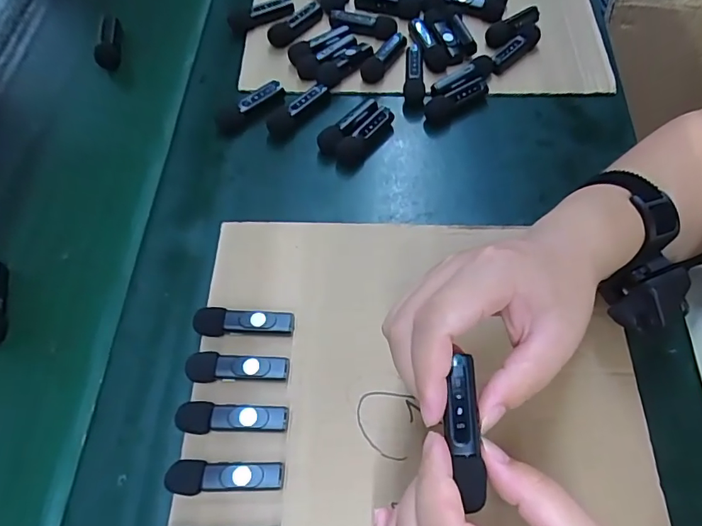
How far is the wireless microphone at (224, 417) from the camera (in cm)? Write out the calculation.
Edge pixels: (174, 417), (288, 417)
Actual size across the view ≈ 7.0 cm
Size in the image = 288 − 174 = 114 px
Focal length ≈ 480 px
Distance from the camera = focal length × actual size / size in the image = 480 × 7.0 / 114 = 29.5 cm
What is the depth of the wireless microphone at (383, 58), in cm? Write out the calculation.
Edge pixels: (401, 33), (364, 82)
Actual size across the view ≈ 5.7 cm
Size in the image = √((401 − 364)² + (82 − 33)²) = 61 px
Distance from the camera = focal length × actual size / size in the image = 480 × 5.7 / 61 = 44.9 cm
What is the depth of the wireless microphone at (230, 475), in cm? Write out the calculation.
Edge pixels: (164, 478), (283, 477)
Actual size across the view ≈ 7.1 cm
Size in the image = √((283 − 164)² + (478 − 477)²) = 119 px
Distance from the camera = focal length × actual size / size in the image = 480 × 7.1 / 119 = 28.6 cm
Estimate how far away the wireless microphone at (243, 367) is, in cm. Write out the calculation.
Edge pixels: (185, 367), (289, 367)
Actual size across the view ≈ 6.7 cm
Size in the image = 289 − 185 = 104 px
Distance from the camera = focal length × actual size / size in the image = 480 × 6.7 / 104 = 30.9 cm
